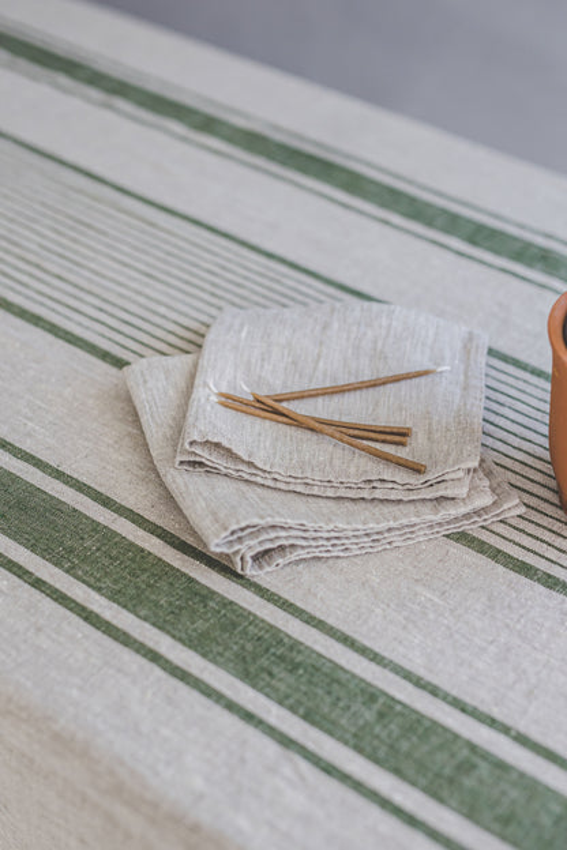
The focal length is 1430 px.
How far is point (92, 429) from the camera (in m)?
1.026
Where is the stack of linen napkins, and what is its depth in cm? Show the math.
Pixel: (308, 467)
Edge pixels: (145, 432), (480, 435)
Apparent size = sqrt((480 - 145)**2 + (435 - 432)**2) = 335 px
True size ~ 23.0 cm
Distance = focal length * true size / apparent size = 1430 * 23.0 / 335 = 98.2 cm
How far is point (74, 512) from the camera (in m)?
0.963
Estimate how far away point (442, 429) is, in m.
0.998
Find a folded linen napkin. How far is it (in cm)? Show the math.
Pixel: (289, 512)
Edge pixels: (150, 450), (518, 512)
Apparent size = sqrt((518 - 150)**2 + (512 - 450)**2) = 373 px
True size ~ 24.5 cm
Distance = focal length * true size / apparent size = 1430 * 24.5 / 373 = 93.9 cm
